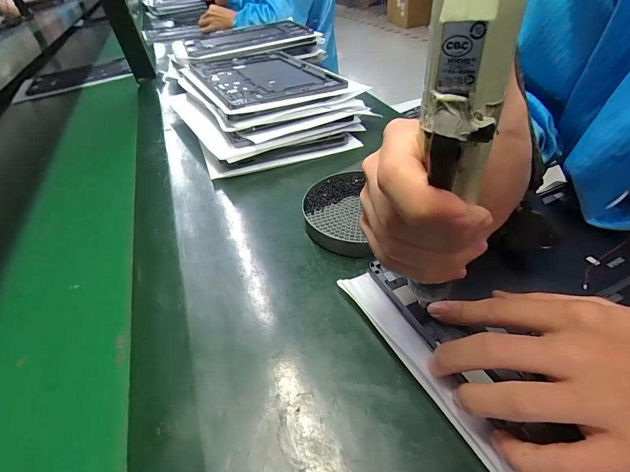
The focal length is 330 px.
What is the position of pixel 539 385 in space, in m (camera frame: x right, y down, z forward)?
(0.109, 0.073, 0.162)

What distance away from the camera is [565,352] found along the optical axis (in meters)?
0.167

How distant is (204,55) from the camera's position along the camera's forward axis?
24.13 inches

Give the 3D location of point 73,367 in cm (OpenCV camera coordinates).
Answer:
(-45.0, 24.5, 61.9)

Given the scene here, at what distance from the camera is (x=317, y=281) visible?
0.274 metres

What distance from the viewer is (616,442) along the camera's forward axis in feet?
0.488

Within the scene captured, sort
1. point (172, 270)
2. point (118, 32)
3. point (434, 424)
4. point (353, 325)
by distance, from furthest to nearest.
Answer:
point (118, 32), point (172, 270), point (353, 325), point (434, 424)

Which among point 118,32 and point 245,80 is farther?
point 118,32

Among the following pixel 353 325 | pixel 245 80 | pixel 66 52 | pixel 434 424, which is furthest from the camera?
pixel 66 52

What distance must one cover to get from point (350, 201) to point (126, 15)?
24.04 inches

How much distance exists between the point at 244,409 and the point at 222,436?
1.8 centimetres

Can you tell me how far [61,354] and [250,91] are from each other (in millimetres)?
593

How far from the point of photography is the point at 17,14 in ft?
5.526

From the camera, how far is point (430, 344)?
0.734 feet

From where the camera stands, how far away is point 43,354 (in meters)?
0.601

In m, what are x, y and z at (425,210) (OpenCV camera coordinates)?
(0.046, -0.011, 0.139)

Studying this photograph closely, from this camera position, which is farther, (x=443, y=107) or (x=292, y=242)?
(x=292, y=242)

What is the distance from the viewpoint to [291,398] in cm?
20.5

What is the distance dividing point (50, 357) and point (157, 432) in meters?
0.575

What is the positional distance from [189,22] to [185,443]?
1.348 m

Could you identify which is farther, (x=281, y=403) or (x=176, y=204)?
(x=176, y=204)

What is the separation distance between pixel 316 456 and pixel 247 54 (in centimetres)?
63.5

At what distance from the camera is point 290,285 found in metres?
0.271
